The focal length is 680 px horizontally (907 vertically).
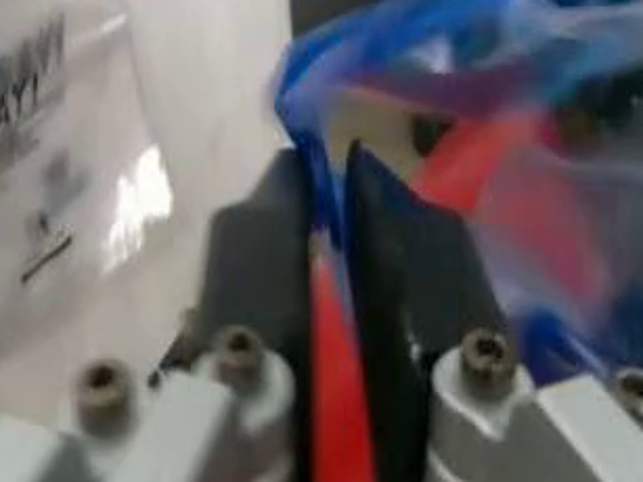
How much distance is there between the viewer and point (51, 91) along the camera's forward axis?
0.376 m

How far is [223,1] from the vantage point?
625 millimetres

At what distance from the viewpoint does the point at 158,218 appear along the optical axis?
45.4 cm

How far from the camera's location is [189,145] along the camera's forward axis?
599 millimetres

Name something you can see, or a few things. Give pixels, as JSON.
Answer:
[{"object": "garbage bag", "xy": [587, 3]}]

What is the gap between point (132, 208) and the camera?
1.446ft

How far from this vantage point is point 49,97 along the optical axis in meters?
0.376

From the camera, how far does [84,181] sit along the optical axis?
1.345 feet

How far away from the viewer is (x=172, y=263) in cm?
60.0
